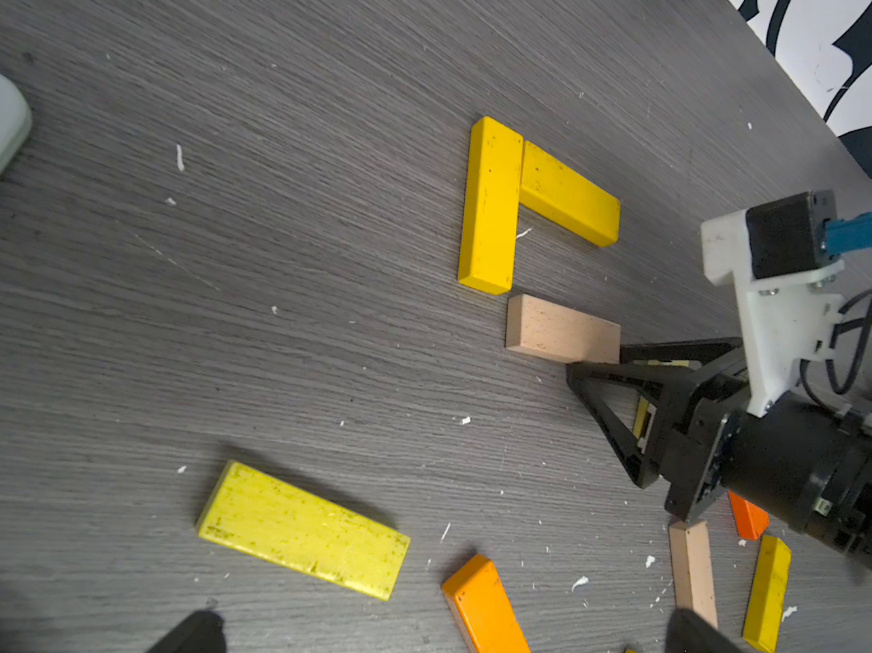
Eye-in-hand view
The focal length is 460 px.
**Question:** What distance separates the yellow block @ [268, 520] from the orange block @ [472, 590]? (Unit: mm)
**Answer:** About 111 mm.

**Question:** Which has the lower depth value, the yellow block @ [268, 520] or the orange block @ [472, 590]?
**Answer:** The yellow block.

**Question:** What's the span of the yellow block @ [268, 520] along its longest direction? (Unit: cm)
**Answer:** About 8.7 cm.

